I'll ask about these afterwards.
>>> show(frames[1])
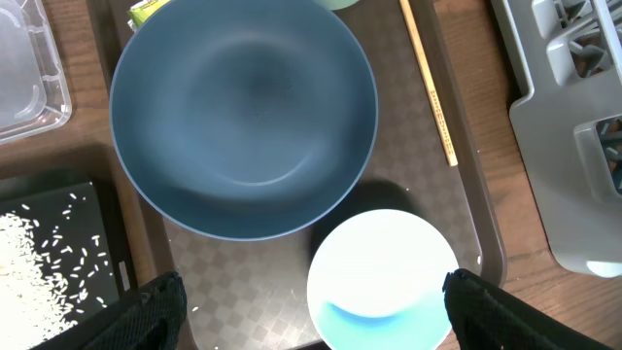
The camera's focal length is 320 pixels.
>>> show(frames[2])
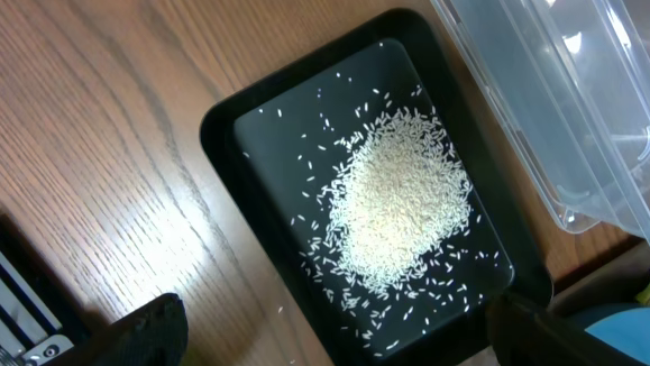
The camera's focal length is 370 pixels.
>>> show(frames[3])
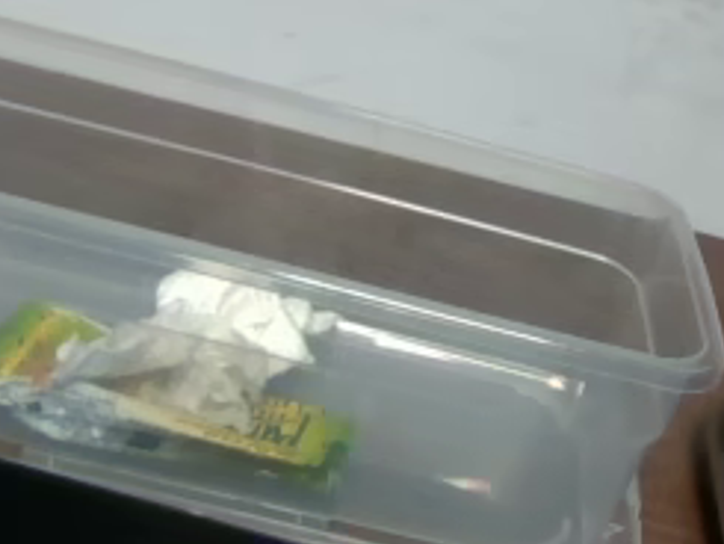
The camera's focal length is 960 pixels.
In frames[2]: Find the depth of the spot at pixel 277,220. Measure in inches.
12.0 in

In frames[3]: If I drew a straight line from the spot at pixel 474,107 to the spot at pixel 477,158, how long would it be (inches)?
8.8 in

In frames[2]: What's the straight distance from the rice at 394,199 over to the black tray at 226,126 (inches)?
5.9 in

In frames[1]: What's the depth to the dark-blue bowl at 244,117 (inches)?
11.2 in

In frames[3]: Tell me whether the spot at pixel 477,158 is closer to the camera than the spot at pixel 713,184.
yes

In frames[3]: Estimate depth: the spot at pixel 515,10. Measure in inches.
22.3 in

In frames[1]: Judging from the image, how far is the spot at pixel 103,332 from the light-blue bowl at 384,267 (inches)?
9.7 in

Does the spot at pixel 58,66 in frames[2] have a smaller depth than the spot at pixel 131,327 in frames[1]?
no

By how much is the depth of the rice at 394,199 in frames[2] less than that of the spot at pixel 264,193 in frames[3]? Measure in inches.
3.6 in

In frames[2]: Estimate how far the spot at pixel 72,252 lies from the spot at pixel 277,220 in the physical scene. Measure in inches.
6.6 in

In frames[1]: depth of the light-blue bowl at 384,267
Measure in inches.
11.1 in

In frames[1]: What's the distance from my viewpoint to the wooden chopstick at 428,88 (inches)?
11.6 in

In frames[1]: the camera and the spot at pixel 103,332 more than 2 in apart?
yes

